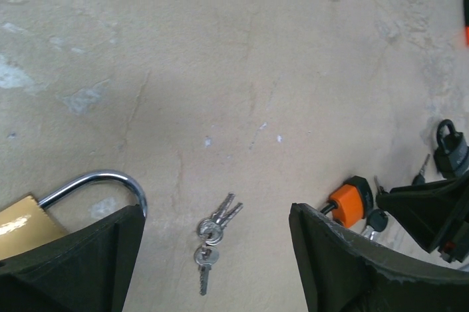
toward the black padlock near x=452, y=154, the camera-relative depth direction for the key near x=207, y=255: farther
The horizontal direction the black padlock near x=452, y=154 must move in the image to reach the key near x=207, y=255 is left.
the on-screen vertical direction for getting the key near x=207, y=255 to the black padlock near x=452, y=154 is up
